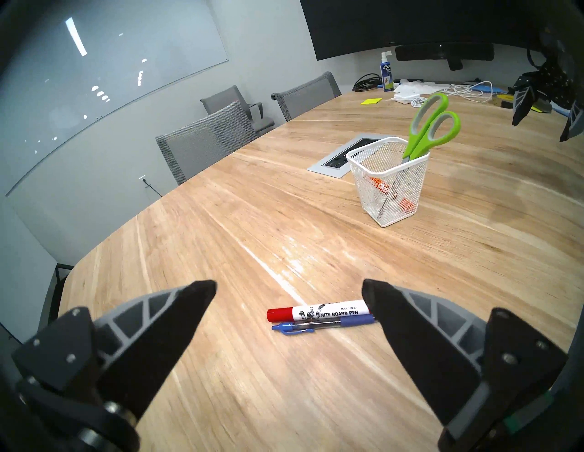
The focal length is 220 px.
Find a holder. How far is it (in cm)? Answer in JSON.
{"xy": [388, 186], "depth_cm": 30.1}
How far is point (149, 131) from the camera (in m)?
2.062
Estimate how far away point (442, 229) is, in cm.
31.9
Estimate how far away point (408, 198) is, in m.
0.330
